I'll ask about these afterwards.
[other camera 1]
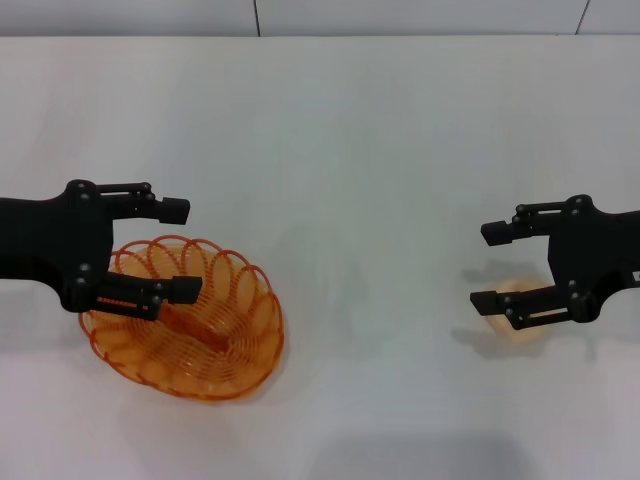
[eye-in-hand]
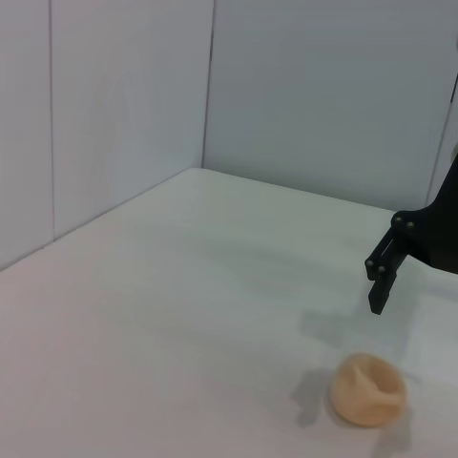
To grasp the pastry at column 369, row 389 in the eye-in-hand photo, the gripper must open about 6.2 cm.
